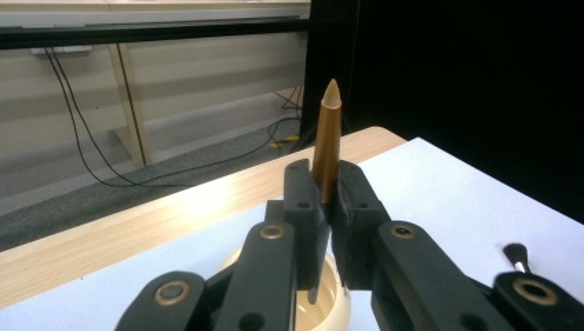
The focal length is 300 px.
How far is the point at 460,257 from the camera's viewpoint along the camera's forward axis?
0.374 m

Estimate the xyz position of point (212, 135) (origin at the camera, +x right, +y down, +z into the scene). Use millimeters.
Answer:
(-481, -180, 1804)

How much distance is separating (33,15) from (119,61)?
0.390 m

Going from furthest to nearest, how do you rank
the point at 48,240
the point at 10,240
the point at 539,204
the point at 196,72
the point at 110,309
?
the point at 196,72
the point at 10,240
the point at 539,204
the point at 48,240
the point at 110,309

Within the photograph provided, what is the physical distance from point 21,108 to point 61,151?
0.926ft

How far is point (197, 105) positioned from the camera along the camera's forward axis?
1522 mm

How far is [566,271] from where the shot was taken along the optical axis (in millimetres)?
374

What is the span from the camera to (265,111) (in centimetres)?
207.7

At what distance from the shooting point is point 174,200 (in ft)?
1.406

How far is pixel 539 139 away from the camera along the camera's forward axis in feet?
2.852

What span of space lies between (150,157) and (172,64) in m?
0.496

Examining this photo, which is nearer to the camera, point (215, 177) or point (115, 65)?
point (115, 65)

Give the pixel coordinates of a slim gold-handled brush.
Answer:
[327,141]

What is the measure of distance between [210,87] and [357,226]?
1.562 m

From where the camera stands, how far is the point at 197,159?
1.629m

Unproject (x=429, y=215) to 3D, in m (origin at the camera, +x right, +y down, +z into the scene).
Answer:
(0.197, 0.072, 0.431)

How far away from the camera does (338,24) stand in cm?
128.6

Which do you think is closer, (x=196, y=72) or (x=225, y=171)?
(x=196, y=72)
